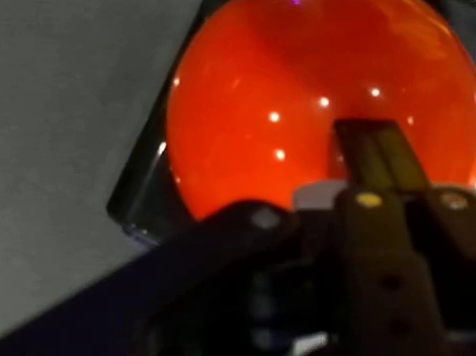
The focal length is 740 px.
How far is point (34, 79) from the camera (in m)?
0.30
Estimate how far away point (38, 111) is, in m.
0.30
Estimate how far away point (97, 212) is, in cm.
30.2
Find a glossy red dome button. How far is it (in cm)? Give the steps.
Pixel: (324, 50)
Endpoints: (167, 105), (474, 65)
Size in pixels = sqrt((474 - 167)**2 + (105 - 65)**2) = 310 px
True size ~ 8.3 cm
Distance from the camera = focal length * true size / size in pixels = 740 * 8.3 / 310 = 19.8 cm
